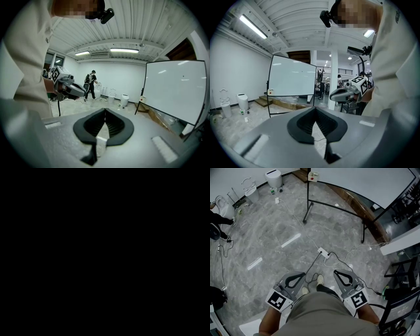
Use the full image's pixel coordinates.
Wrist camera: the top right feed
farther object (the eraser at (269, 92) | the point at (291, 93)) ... point at (291, 93)
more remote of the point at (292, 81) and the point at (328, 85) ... point at (328, 85)
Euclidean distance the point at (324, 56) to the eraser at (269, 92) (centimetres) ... 562
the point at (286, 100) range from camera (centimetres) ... 211
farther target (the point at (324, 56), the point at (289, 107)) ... point at (324, 56)
